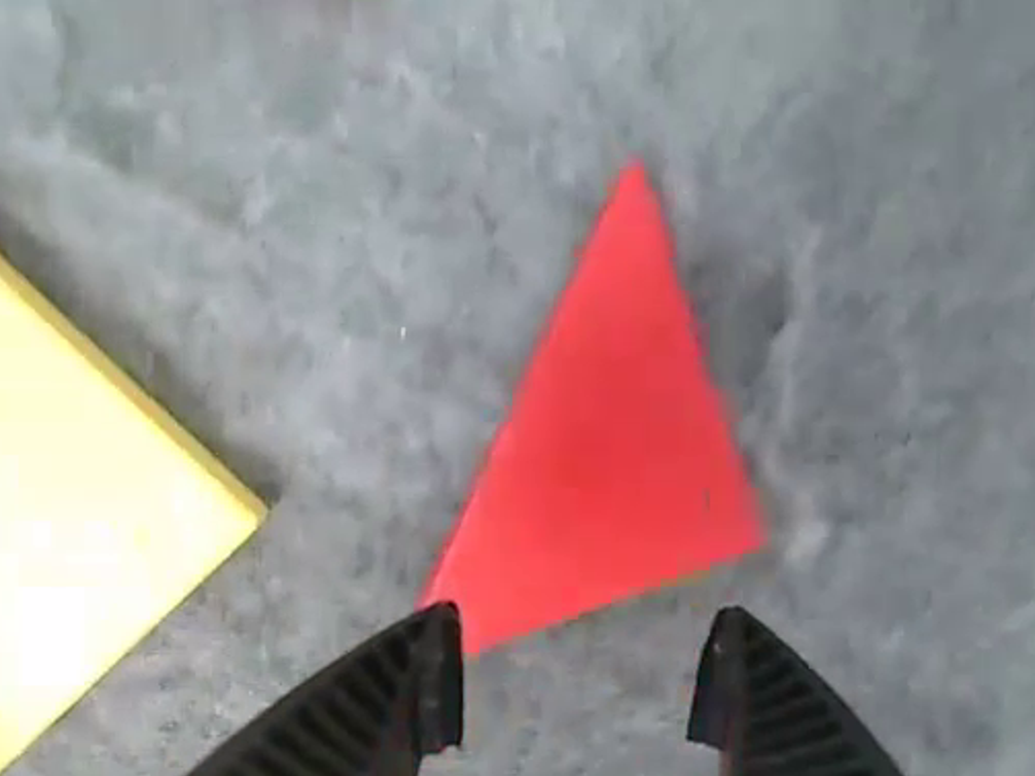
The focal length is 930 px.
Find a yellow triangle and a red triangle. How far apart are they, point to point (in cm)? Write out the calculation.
Yellow triangle: at (62, 521), depth ≈ 15.6 cm
Red triangle: at (614, 439), depth ≈ 16.4 cm
Offset across the image ≈ 9.4 cm
Depth offset = 16.4 - 15.6 = 0.8 cm
Straight-line distance = √(offset across the image² + depth offset²) = √(9.4² + 0.8²) = 9.4 cm
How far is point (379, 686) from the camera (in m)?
0.109
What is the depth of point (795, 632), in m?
0.173
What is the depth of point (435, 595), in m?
0.168
